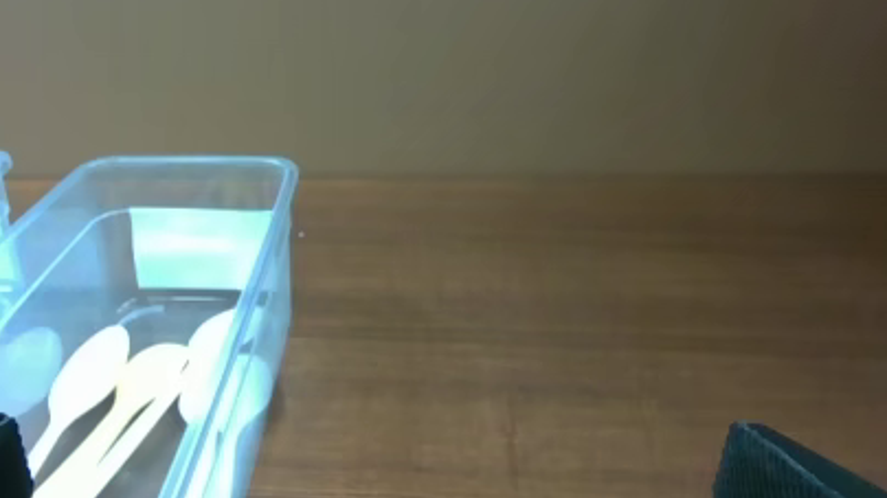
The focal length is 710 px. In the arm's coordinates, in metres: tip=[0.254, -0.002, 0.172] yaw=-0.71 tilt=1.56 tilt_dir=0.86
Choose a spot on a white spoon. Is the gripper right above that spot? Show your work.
White spoon: at (86, 380)
Where the gripper would land: below the image
Gap right in the image ≈ -0.160 m
Gap up in the image ≈ 0.235 m
Image right, in the arm's axes = (cos(yaw), sin(yaw)) = (cos(-0.71), sin(-0.71)) = (0.758, -0.652)
Image up, in the arm's axes = (-sin(yaw), cos(yaw)) = (0.652, 0.758)
Move = gap right · image right + gap up · image up = -0.160 · (0.758, -0.652) + 0.235 · (0.652, 0.758) = (0.032, 0.282) m
Goal = tip + move = (0.254, -0.002) + (0.032, 0.282) = (0.286, 0.280) m
Length of the move = √(0.032² + 0.282²) = 0.284 m
Lined up (within 0.02 m)? 0.284 ≥ 0.02, so no
